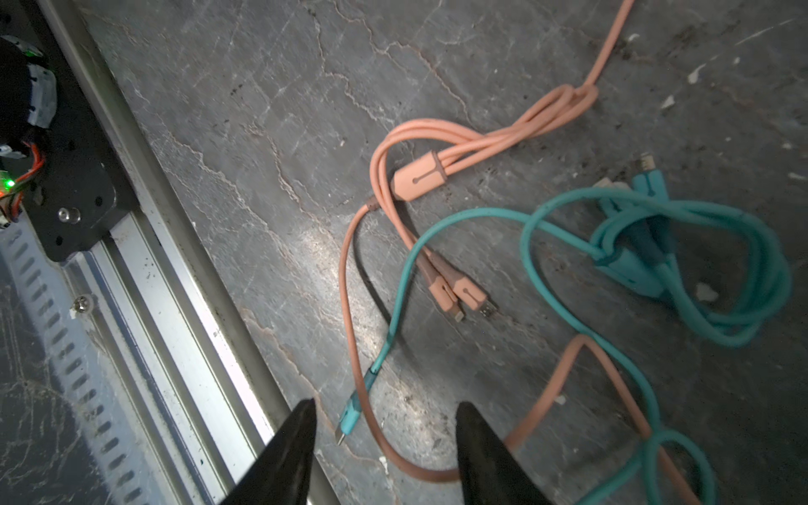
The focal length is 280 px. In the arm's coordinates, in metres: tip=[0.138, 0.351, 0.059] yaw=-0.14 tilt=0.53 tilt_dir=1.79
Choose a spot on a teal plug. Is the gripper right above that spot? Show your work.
Teal plug: at (350, 419)
Where the gripper would land: (410, 364)
Gap right in the image ~ -0.029 m
Gap up in the image ~ -0.025 m
Image right, in the arm's axes = (cos(yaw), sin(yaw)) = (cos(-0.14), sin(-0.14)) = (0.990, -0.140)
Image up, in the arm's axes = (-sin(yaw), cos(yaw)) = (0.140, 0.990)
Move = gap right * image right + gap up * image up = -0.029 * (0.990, -0.140) + (-0.025) * (0.140, 0.990) = (-0.032, -0.021) m
Goal = tip + move = (0.138, 0.351) + (-0.032, -0.021) = (0.106, 0.330) m
Length of the move = sqrt((-0.032)**2 + (-0.021)**2) = 0.038 m
Lined up (within 0.02 m)? 0.038 >= 0.02, so no
